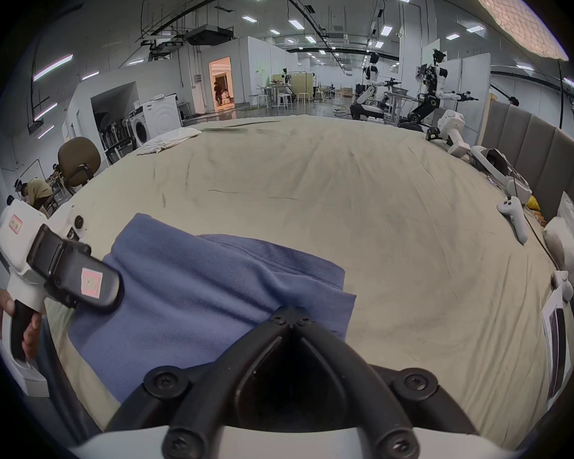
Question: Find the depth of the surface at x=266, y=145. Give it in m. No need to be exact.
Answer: 0.42 m

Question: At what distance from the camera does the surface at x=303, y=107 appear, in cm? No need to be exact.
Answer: 440 cm

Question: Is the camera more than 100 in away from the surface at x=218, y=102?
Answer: Yes

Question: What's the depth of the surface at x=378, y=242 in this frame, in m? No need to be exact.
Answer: 0.18 m

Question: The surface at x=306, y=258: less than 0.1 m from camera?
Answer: No

